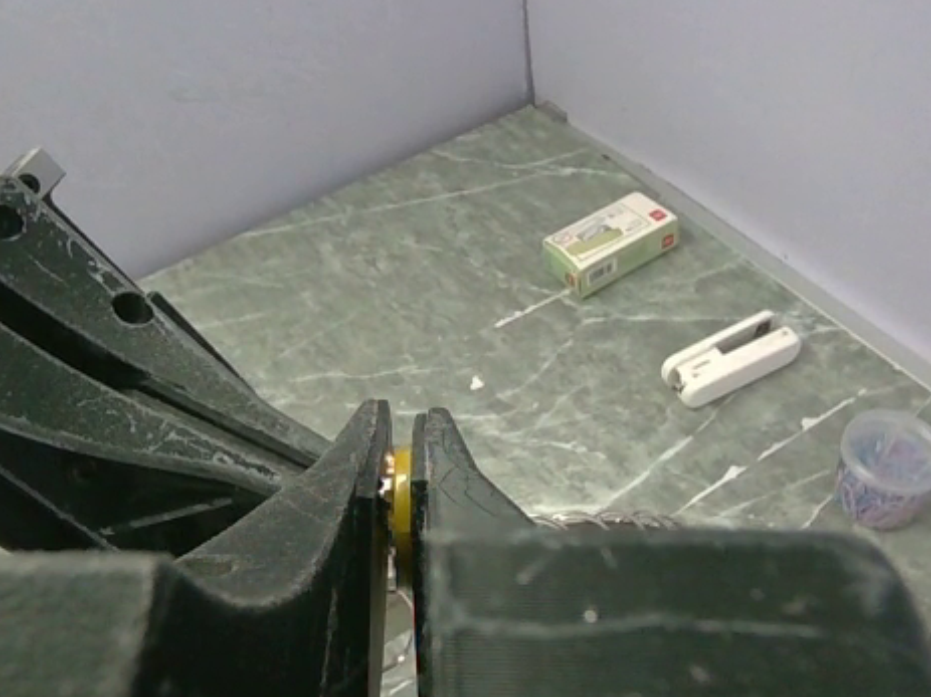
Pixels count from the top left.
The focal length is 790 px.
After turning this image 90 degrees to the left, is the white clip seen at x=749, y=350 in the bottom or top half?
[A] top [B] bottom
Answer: A
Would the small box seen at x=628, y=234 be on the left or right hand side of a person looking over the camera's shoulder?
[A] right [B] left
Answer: A
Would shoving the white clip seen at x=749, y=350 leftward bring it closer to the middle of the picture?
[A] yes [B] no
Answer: A
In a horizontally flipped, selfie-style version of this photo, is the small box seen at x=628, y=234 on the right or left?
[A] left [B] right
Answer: A
